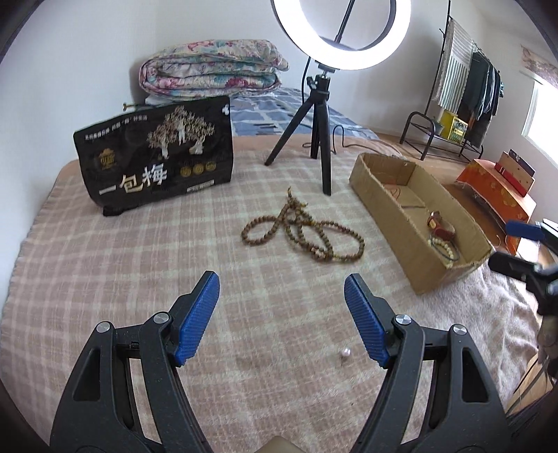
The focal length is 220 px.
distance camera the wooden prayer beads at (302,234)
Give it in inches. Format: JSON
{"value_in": 11.0}
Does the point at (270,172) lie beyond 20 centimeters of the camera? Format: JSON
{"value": true}
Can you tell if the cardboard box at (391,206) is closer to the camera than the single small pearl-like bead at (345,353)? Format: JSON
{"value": false}
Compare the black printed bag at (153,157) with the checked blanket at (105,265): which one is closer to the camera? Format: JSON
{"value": "checked blanket"}
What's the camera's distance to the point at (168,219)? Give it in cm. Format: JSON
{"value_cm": 27.4}
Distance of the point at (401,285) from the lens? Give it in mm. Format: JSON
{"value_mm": 235}
